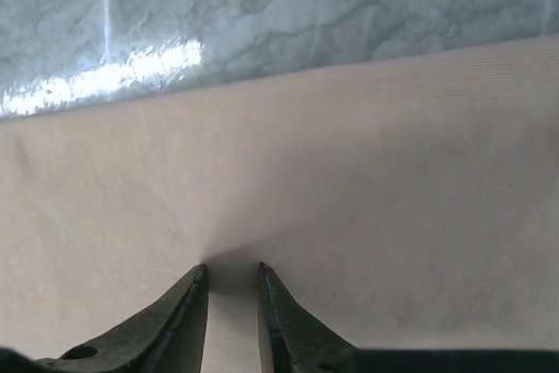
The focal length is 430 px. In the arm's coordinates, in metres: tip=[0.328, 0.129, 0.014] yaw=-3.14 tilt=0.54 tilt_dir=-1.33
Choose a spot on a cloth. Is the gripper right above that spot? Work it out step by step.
Cloth: at (378, 184)
Spot straight below the gripper: (233, 272)
Gap right in the image ~ 0.048 m
Gap up in the image ~ 0.034 m
Image right, in the arm's axes = (cos(yaw), sin(yaw)) = (cos(-3.14), sin(-3.14)) = (-1.000, -0.002)
Image up, in the arm's axes = (-sin(yaw), cos(yaw)) = (0.002, -1.000)
Move = gap right * image right + gap up * image up = 0.048 * (-1.000, -0.002) + 0.034 * (0.002, -1.000) = (-0.048, -0.034) m
Target = tip + move = (0.328, 0.129) + (-0.048, -0.034) = (0.280, 0.095) m
Distance to move = sqrt((-0.048)**2 + (-0.034)**2) = 0.059 m
Lined up (within 0.02 m)? 0.059 >= 0.02, so no
